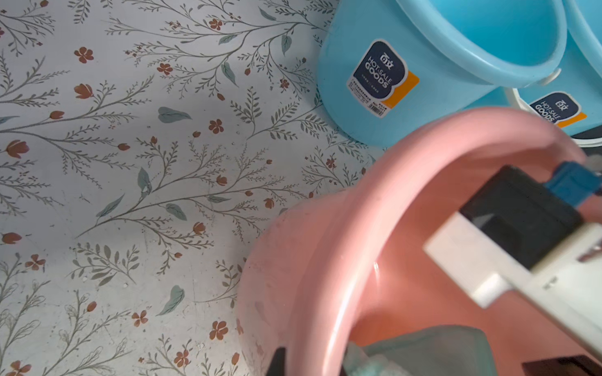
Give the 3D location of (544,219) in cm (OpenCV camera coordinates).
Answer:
(7.6, 0.9, 8.4)

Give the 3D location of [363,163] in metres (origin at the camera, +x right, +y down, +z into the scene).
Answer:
(0.083, -0.030, 0.368)

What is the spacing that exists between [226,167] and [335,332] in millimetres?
260

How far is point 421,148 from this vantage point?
0.080 m

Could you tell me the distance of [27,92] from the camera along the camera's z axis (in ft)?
0.865

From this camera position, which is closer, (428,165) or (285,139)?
(428,165)

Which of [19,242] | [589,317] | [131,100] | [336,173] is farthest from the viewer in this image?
[336,173]

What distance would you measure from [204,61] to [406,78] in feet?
0.750

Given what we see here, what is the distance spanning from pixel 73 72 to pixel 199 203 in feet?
0.569

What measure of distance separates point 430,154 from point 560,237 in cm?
4.7

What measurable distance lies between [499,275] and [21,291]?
320 mm

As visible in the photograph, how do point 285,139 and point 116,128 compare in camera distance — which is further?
point 285,139

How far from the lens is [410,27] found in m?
0.222

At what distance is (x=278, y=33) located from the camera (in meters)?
0.385

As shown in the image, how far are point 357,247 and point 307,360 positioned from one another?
29 mm

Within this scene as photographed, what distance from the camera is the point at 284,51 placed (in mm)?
380

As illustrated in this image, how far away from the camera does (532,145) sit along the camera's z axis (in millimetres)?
104

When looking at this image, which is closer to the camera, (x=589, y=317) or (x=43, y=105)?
(x=589, y=317)

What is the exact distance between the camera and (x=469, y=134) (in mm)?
84

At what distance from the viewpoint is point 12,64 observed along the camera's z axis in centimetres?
26.7

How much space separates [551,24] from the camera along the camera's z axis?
10.09 inches

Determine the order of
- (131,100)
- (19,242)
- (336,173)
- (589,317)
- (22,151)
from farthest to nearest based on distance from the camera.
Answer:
(336,173), (131,100), (22,151), (19,242), (589,317)

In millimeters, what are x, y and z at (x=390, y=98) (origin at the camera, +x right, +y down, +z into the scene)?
(90, -82, 280)
